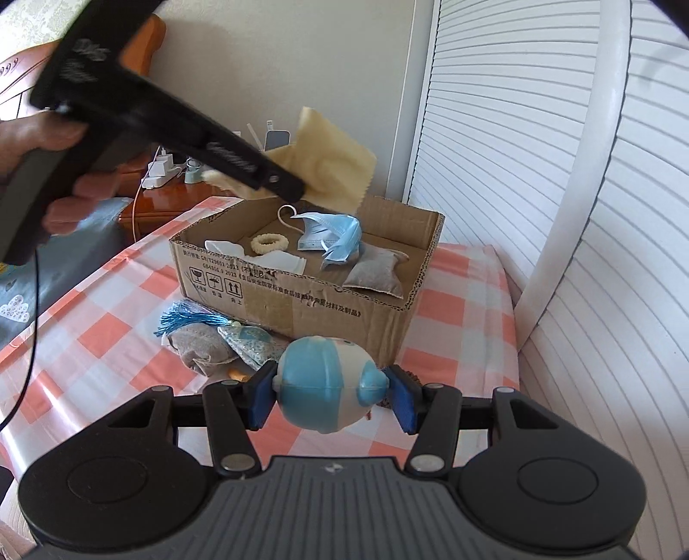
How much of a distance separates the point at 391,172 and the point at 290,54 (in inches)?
21.04

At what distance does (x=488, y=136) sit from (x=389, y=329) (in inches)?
19.56

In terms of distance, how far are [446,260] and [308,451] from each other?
0.347 m

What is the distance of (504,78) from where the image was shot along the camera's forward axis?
42.5 cm

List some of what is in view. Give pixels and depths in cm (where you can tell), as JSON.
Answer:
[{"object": "blue face mask", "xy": [334, 235]}, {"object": "cloth", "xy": [327, 164], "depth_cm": 21.6}, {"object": "blue tassel", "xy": [190, 321], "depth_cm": 31.8}, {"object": "open cardboard box", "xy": [310, 297], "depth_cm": 27.0}, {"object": "grey bag", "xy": [200, 351], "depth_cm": 26.1}, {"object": "grey pouch", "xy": [377, 276], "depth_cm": 34.9}]

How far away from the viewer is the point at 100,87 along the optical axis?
7.7 centimetres

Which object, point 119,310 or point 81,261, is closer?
point 119,310

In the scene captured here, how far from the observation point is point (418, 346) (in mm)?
321

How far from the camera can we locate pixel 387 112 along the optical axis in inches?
36.20

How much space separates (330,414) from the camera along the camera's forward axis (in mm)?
115

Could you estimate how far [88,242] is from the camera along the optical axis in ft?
1.953

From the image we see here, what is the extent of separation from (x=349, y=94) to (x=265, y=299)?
0.880m

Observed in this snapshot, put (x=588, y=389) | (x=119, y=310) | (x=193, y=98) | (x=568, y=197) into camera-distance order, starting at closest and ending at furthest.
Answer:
(x=588, y=389) < (x=568, y=197) < (x=119, y=310) < (x=193, y=98)

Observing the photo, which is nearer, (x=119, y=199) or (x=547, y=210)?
(x=547, y=210)

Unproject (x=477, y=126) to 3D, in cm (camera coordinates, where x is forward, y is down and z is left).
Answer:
(55.5, -35.5, -30.2)

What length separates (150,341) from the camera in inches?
11.72

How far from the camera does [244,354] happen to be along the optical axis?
0.881 ft

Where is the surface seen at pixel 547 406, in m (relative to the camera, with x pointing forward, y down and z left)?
(0.310, 0.134, -0.260)
